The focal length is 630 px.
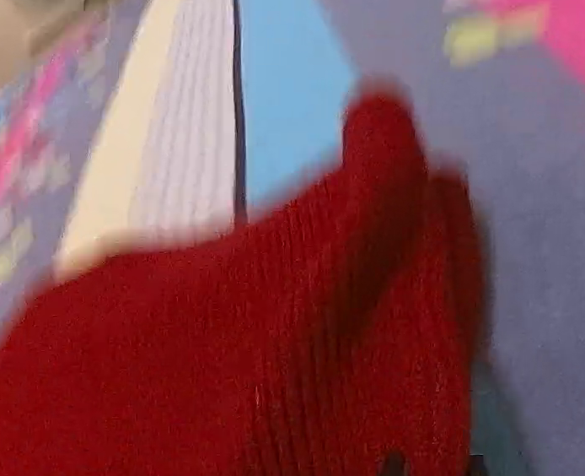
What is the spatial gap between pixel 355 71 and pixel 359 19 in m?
0.114

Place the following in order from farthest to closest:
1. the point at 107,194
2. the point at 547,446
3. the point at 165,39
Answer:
1. the point at 165,39
2. the point at 107,194
3. the point at 547,446

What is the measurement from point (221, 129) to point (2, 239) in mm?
336

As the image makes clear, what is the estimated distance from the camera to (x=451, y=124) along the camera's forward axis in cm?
37.4

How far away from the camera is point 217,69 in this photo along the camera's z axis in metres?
0.678

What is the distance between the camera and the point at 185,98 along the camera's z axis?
0.669 meters

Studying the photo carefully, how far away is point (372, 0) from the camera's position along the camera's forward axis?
609 millimetres

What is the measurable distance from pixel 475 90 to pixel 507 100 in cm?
3.1

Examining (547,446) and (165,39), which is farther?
(165,39)

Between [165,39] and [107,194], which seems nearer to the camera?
[107,194]

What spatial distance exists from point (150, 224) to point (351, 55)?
0.217 metres

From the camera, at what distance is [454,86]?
40.5cm

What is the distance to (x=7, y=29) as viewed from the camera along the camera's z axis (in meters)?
1.897

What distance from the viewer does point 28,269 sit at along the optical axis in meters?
0.586

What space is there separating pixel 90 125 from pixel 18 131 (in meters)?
0.375

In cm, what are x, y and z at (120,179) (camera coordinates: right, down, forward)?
(-16.8, -5.9, 59.9)

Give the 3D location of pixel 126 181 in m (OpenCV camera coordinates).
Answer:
(-0.159, -0.056, 0.587)

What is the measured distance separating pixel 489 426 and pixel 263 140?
320 millimetres

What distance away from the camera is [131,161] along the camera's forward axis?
2.027ft

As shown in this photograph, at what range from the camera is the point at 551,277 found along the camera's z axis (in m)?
0.250

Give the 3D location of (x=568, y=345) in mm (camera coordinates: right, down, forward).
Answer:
(104, 40, 222)

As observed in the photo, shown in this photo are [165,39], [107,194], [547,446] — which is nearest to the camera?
[547,446]
